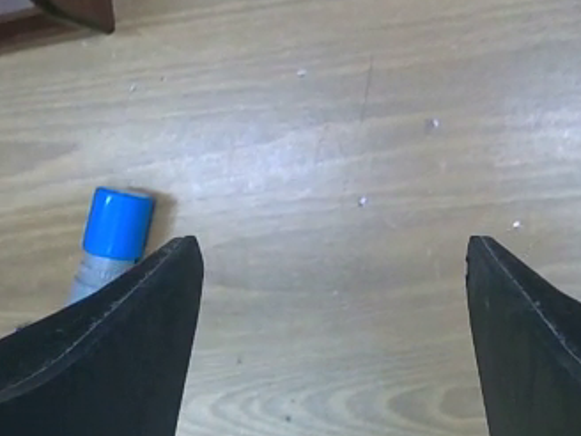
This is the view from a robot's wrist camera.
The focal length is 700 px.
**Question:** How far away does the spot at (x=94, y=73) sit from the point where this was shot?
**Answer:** Approx. 36.9 centimeters.

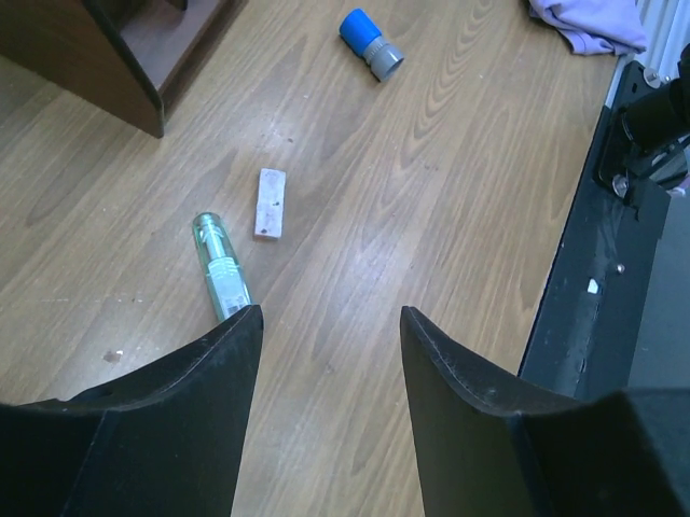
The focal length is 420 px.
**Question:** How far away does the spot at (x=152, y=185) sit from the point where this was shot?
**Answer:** Approx. 31.1 centimeters.

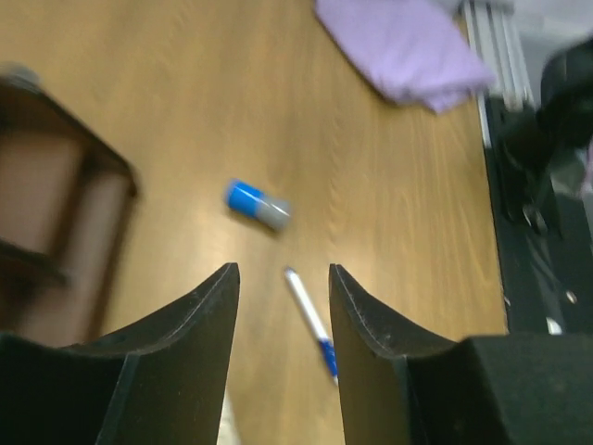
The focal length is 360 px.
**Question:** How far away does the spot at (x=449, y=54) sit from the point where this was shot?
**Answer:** Approx. 46.8 centimeters.

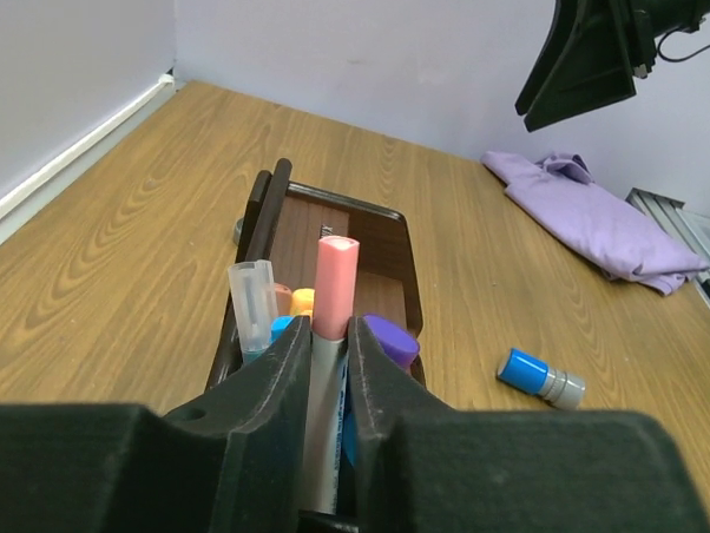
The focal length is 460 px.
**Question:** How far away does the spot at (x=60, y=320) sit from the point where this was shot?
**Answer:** Approx. 31.6 centimeters.

